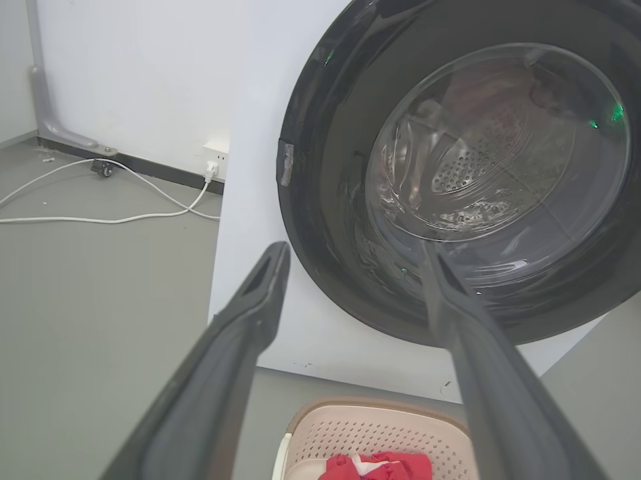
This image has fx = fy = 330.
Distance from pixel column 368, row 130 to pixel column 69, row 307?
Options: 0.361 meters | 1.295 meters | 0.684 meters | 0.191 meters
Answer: 0.684 meters
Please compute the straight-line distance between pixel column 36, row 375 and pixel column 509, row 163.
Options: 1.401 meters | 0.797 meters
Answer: 0.797 meters
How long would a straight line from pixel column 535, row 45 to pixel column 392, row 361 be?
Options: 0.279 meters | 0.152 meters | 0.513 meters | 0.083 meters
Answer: 0.513 meters
